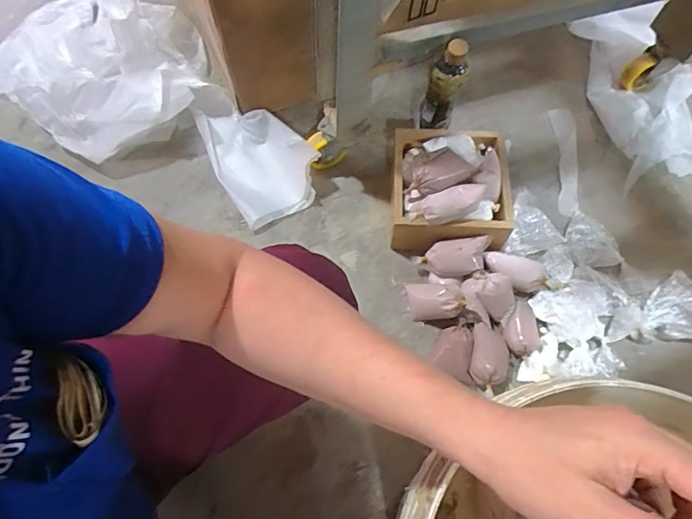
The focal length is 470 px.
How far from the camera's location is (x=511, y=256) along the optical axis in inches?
29.49

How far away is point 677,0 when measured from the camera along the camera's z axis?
80.4 centimetres

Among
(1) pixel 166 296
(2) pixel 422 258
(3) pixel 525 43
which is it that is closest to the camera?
(1) pixel 166 296

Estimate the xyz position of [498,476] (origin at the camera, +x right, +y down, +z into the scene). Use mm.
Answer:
(76, 108, 236)

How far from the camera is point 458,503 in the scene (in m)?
0.617

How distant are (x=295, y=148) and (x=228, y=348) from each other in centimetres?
55.7

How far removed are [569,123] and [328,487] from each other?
762 mm

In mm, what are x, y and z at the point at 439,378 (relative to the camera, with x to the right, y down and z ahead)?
(54, 69, 273)

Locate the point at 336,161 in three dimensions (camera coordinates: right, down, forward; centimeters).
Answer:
(-1.7, -17.4, 84.5)

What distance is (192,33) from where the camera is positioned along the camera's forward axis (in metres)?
0.929

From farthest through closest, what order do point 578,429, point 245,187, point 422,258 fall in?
point 245,187, point 422,258, point 578,429

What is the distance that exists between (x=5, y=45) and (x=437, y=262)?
0.917 meters

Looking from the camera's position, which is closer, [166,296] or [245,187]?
[166,296]

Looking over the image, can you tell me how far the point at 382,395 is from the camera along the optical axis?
0.280m

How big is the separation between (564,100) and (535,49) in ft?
0.423

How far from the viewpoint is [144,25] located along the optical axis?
854 mm

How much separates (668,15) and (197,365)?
3.175 feet

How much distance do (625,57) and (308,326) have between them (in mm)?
931

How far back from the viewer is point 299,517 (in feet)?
2.103

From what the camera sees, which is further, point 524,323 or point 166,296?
point 524,323

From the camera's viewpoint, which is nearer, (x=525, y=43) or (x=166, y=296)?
(x=166, y=296)

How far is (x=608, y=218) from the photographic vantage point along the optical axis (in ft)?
2.660

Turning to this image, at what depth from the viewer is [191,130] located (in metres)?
0.890
